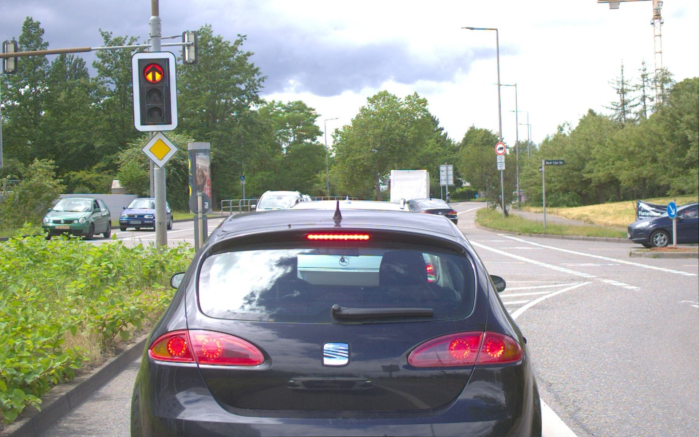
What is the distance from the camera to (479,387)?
488 centimetres

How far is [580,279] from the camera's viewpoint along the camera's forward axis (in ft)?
75.7

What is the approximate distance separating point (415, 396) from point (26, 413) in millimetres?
2877

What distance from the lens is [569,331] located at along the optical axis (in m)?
14.5

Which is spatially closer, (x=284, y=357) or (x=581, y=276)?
(x=284, y=357)

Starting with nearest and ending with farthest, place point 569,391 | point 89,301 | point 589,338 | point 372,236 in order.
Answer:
point 372,236
point 569,391
point 89,301
point 589,338

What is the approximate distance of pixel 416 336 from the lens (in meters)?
4.88

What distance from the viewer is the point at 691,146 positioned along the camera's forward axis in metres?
54.4

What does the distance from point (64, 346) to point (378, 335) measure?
489 cm

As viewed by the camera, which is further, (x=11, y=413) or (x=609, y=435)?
(x=609, y=435)

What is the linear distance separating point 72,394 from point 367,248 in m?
4.25

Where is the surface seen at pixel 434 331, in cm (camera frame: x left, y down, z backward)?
(-34, 46, -485)

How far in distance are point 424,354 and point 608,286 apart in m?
16.7

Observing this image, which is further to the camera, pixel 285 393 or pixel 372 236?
pixel 372 236

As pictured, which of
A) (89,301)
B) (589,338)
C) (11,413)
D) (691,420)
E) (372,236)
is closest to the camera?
(372,236)

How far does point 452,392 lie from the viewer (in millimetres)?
4828

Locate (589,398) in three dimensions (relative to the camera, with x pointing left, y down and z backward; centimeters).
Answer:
(-187, 141, -959)

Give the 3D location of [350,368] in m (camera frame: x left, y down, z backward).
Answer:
(-0.01, 0.59, -4.77)

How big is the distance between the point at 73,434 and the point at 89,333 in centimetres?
288

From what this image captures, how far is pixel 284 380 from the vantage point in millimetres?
4821

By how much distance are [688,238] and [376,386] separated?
34.9 m

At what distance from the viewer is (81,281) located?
48.7 ft

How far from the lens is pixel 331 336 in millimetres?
4873
